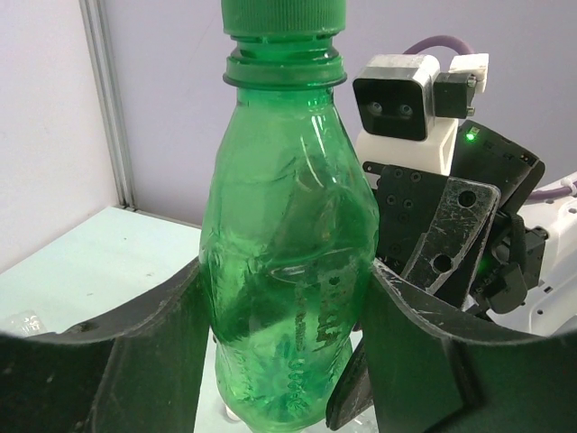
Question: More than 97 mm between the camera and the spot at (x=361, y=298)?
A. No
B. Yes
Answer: B

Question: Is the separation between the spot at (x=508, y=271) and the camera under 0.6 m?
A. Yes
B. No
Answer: A

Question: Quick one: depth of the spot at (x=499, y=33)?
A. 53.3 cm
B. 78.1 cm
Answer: A

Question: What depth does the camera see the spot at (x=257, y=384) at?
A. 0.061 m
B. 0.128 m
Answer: B

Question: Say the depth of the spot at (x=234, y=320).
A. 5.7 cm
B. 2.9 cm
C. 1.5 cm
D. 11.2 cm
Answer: D

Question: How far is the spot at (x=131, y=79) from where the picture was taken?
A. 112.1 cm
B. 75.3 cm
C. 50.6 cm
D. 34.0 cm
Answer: B

